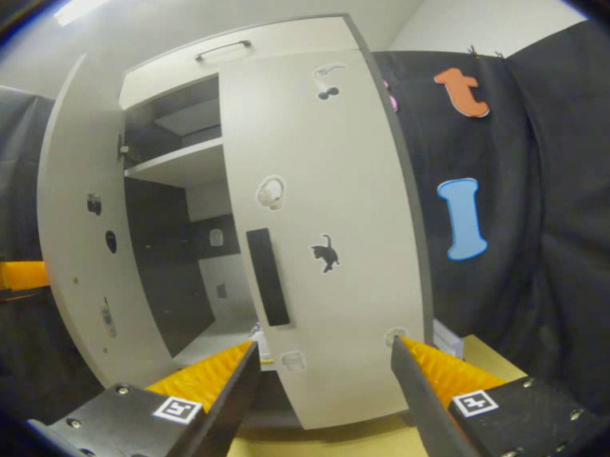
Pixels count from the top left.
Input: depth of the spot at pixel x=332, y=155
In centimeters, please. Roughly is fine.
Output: Looks like 36 cm.
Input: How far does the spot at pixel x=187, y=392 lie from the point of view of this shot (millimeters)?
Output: Close to 79 mm.
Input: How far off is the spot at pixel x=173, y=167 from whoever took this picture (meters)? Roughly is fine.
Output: Approximately 0.46 m.
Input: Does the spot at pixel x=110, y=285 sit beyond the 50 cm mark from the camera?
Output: No.
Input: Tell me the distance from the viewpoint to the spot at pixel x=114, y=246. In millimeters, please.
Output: About 351 mm.
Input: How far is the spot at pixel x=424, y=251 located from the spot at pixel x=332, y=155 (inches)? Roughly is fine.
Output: 8 in or so.
